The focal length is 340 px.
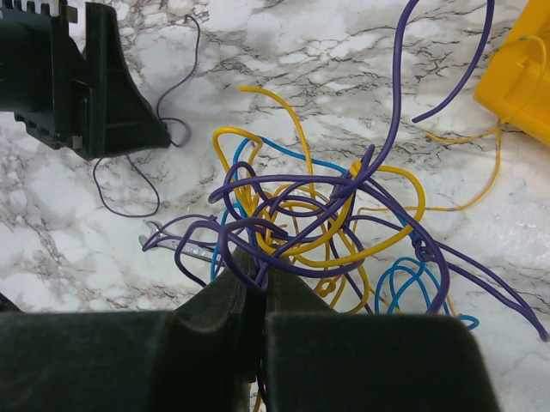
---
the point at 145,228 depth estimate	0.310 m
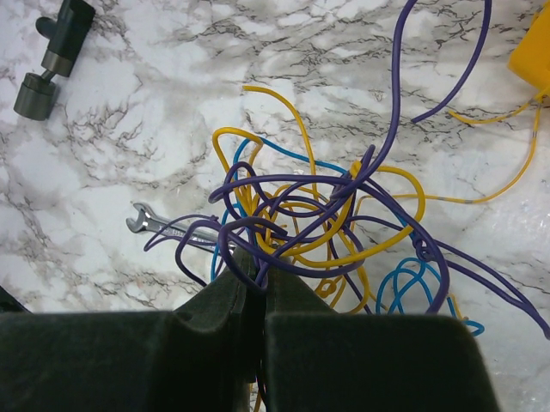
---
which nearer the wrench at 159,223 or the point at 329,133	the point at 329,133
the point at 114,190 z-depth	0.300 m
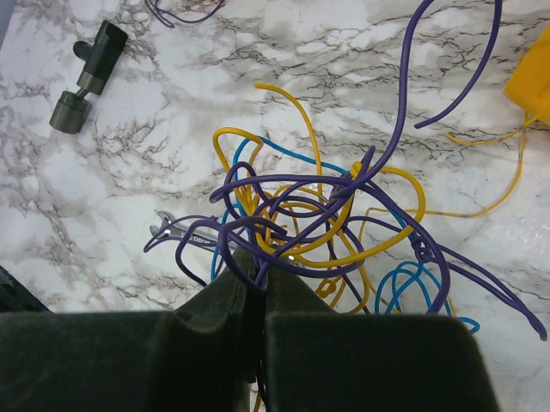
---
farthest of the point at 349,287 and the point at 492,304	the point at 349,287
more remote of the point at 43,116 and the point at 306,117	the point at 43,116
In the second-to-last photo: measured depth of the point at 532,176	0.166 m
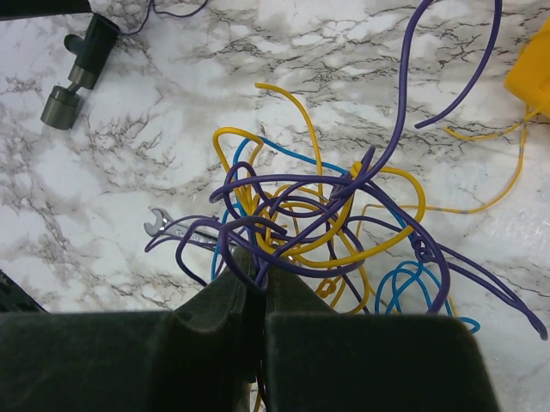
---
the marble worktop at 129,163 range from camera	0.326 m
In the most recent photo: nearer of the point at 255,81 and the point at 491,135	the point at 491,135
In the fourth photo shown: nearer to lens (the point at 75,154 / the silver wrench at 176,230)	the silver wrench at 176,230
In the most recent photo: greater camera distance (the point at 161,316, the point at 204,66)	the point at 204,66
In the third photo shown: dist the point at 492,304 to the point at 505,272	0.019 m
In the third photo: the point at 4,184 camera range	0.450 m
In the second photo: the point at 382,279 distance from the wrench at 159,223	0.176 m
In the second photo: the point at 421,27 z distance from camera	0.196 m
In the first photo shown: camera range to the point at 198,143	0.299 m
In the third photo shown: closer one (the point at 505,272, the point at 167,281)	the point at 505,272
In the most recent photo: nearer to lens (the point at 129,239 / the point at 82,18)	the point at 129,239
